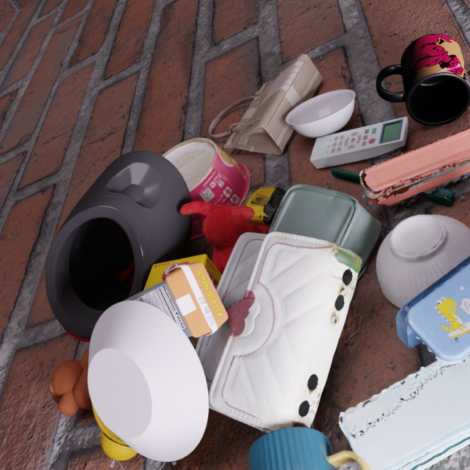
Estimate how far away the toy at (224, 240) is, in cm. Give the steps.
Endpoints: (181, 206), (227, 261)
Physical size ≈ 9.4 cm
Size in the image = √((227 - 181)² + (261 - 206)²) = 72 px
Focal length ≈ 600 px
Distance = focal length · physical size / size in the image = 600 · 9.4 / 72 = 78.3 cm
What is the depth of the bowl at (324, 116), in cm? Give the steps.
Endpoints: (285, 120), (355, 97)
Physical size ≈ 11.2 cm
Size in the image = √((355 - 285)² + (120 - 97)²) = 74 px
Distance = focal length · physical size / size in the image = 600 · 11.2 / 74 = 90.8 cm
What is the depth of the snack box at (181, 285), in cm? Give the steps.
Endpoints: (153, 264), (215, 332)
Physical size ≈ 11.4 cm
Size in the image = √((215 - 153)² + (332 - 264)²) = 92 px
Distance = focal length · physical size / size in the image = 600 · 11.4 / 92 = 74.3 cm
